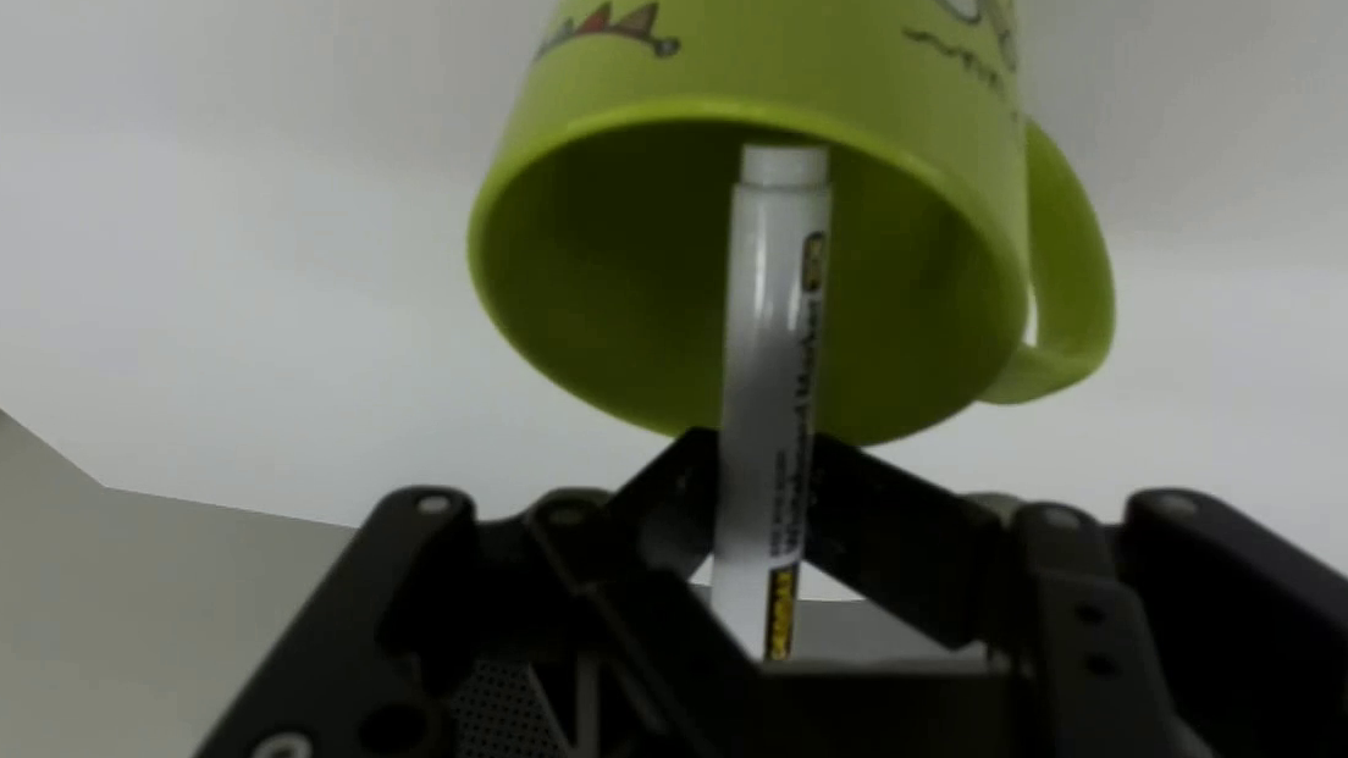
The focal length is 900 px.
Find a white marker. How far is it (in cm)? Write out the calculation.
Pixel: (775, 333)
Edges: (721, 399), (812, 405)
Size in pixels = √((812 - 721)² + (405 - 399)²) = 91 px
Physical size ≈ 1.4 cm
Depth = focal length · physical size / size in pixels = 900 · 1.4 / 91 = 13.8 cm
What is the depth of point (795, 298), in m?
0.13
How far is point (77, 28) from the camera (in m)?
0.26
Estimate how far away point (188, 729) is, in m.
0.83
